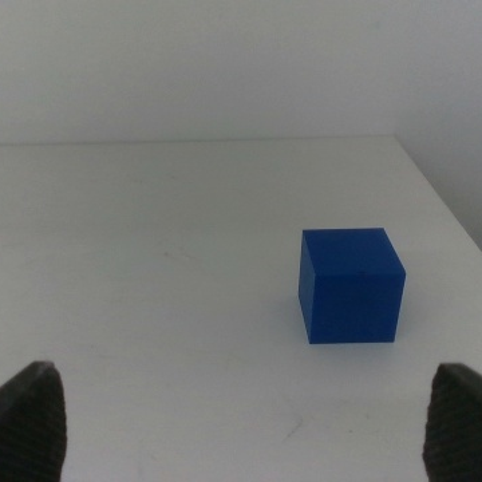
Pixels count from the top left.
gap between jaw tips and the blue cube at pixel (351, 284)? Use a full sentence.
The blue cube at pixel (351, 284) sits 9.2 inches from the gripper's fingertips.
